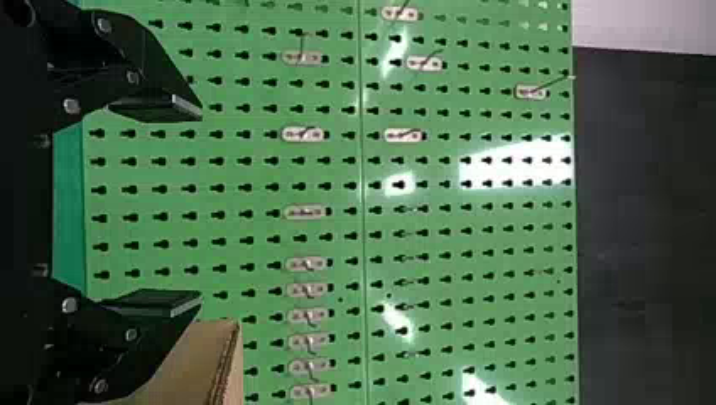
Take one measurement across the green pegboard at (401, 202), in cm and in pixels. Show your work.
Actual span ~ 109.0 cm
Opposite edges: (85, 202), (573, 202)
Span in the image = 573 - 85 = 488 px
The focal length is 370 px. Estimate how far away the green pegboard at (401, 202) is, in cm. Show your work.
Depth = focal length * actual span / span in the image = 370 * 109.0 / 488 = 82.6 cm
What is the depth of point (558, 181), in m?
0.900
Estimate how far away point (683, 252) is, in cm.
202.3
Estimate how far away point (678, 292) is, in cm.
202.4
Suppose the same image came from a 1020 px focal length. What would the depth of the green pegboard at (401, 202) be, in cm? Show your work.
Depth = focal length * actual span / span in the image = 1020 * 109.0 / 488 = 227.8 cm
